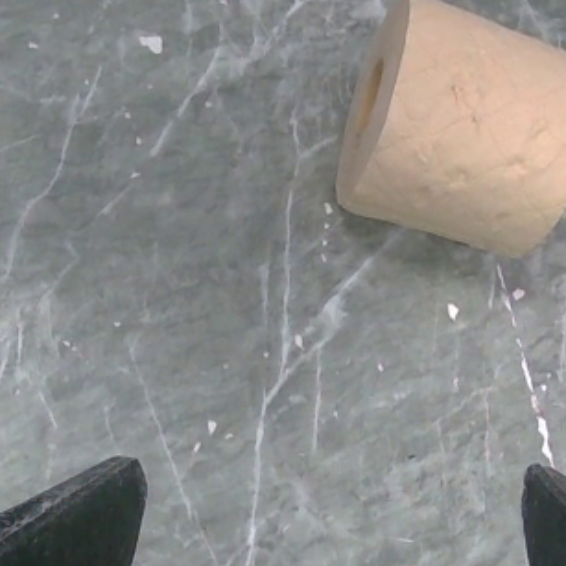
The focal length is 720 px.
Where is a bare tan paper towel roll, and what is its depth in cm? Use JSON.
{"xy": [469, 128], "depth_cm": 34.8}
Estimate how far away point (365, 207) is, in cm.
38.4
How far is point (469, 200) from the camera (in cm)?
36.8
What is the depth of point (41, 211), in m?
0.371
